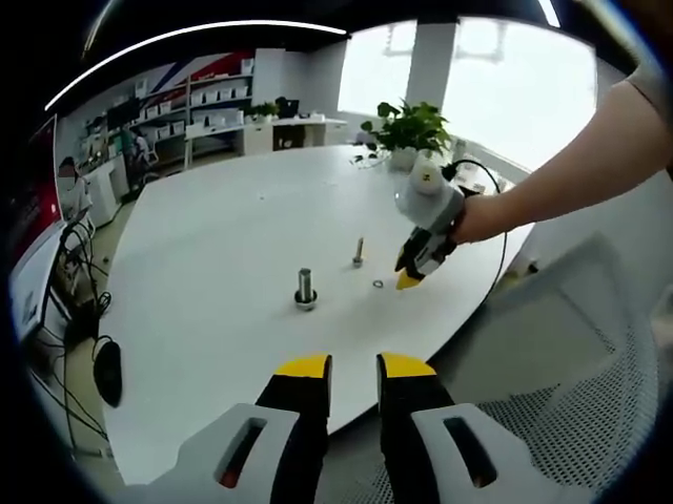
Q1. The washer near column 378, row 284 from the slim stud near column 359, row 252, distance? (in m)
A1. About 0.070 metres.

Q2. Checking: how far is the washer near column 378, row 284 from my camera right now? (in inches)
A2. About 15.5 inches.

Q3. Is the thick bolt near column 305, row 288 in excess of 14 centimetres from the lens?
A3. Yes.

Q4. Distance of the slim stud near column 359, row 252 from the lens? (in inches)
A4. About 16.6 inches.

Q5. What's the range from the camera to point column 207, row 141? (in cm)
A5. About 372.7 centimetres.

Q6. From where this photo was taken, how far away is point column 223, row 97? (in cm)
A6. About 352.5 centimetres.

